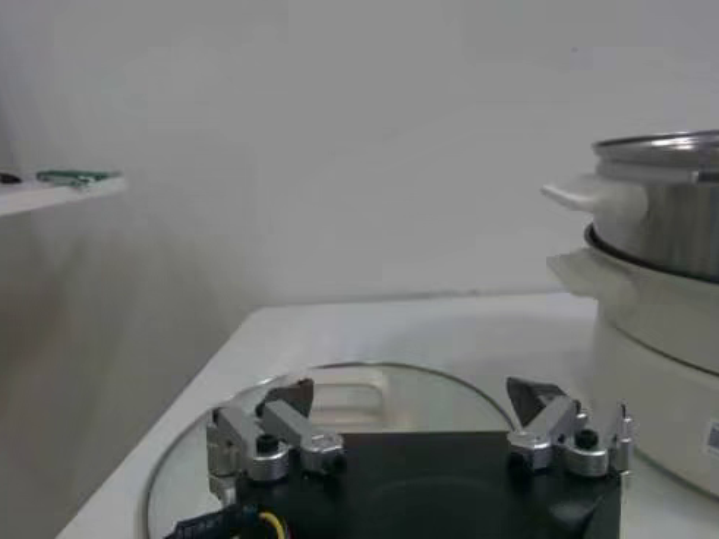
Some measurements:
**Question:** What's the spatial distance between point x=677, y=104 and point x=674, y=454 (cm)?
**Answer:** Close to 49.5 centimetres.

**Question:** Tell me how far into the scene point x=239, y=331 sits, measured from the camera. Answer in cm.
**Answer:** About 64.4 centimetres from the camera.

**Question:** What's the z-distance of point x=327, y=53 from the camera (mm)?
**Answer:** The depth is 626 millimetres.

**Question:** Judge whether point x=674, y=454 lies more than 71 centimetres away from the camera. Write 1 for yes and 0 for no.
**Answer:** 0

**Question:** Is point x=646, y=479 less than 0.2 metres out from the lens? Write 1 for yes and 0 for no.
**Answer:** 0

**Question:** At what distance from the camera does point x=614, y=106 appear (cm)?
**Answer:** 60.3 centimetres, roughly.

